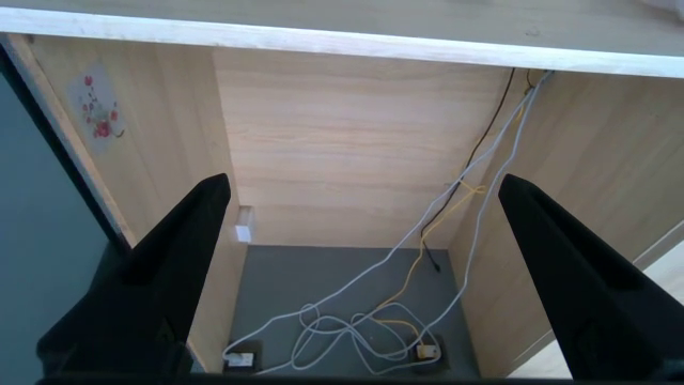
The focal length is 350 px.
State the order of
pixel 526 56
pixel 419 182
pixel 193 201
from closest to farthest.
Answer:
pixel 193 201, pixel 526 56, pixel 419 182

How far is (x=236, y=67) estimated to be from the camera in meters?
0.820

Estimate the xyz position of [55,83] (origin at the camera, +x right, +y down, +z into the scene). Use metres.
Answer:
(-0.252, -0.101, 0.304)

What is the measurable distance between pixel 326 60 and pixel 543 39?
24.27 inches

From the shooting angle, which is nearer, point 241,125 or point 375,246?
point 241,125

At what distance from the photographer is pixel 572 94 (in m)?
0.764

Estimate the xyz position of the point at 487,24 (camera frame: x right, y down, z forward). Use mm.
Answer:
(116, -146, 295)

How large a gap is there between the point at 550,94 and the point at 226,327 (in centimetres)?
105.6

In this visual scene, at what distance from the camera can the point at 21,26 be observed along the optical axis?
0.242 m

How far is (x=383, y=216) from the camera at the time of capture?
1.228m

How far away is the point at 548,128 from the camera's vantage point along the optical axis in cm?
82.9

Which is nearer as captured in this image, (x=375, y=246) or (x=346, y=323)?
(x=346, y=323)

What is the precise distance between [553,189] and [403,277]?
0.611 metres

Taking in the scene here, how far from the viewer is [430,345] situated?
3.714 ft

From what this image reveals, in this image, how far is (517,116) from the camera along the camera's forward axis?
3.031 ft

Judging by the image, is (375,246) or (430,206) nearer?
(430,206)

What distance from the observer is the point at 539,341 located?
85.3 centimetres

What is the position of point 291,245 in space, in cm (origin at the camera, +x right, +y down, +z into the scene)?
(-20.6, 16.6, 132.4)

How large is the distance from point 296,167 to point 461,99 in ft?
1.595

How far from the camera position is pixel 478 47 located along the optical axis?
0.837 ft

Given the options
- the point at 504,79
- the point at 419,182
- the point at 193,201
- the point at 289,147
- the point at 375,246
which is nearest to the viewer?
the point at 193,201

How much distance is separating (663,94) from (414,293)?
868 mm

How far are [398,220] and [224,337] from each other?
66.1 centimetres
